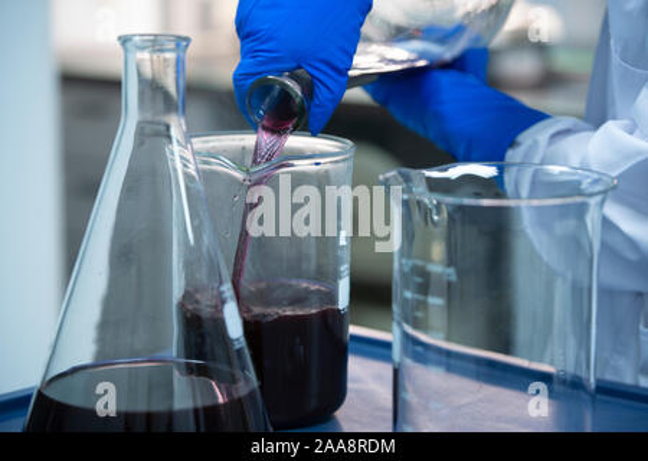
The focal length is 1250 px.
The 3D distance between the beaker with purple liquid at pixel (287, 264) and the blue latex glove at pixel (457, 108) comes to 0.44 m.
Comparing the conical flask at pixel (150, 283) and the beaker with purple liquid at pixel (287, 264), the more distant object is the beaker with purple liquid.
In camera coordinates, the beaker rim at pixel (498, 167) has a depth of 0.68 m.
